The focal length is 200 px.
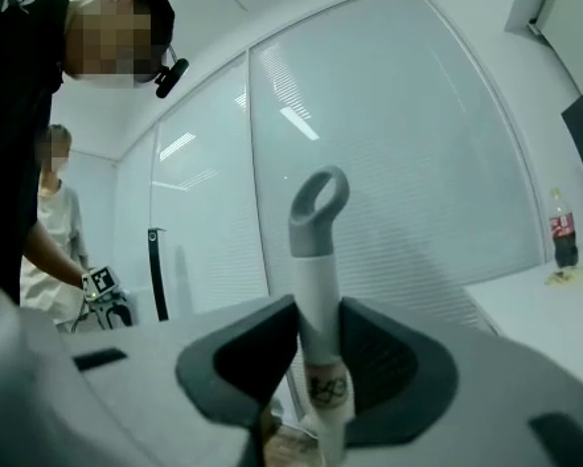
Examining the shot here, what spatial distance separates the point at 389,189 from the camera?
2.136 ft

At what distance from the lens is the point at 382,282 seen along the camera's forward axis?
0.679 meters

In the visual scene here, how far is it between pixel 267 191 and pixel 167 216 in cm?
92.5

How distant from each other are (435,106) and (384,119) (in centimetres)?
21.3

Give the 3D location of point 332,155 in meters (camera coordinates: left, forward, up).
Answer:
(-0.161, 0.759, 0.317)

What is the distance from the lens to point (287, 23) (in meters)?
0.856

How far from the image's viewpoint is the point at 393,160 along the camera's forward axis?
636 mm

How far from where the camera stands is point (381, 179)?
66.4 centimetres

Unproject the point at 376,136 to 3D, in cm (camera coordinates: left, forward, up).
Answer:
(-31.9, 66.3, 37.0)

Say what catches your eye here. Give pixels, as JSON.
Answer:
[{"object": "white grey-looped broom pole", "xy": [319, 259]}]

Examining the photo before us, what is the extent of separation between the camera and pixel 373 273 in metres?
0.696

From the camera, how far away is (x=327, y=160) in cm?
77.3

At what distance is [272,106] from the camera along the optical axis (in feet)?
3.002

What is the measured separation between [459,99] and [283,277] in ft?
3.393

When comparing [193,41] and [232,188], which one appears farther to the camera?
[193,41]

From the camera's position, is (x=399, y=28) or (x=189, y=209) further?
(x=189, y=209)

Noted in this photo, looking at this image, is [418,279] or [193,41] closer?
[418,279]

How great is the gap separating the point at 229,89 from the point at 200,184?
639mm
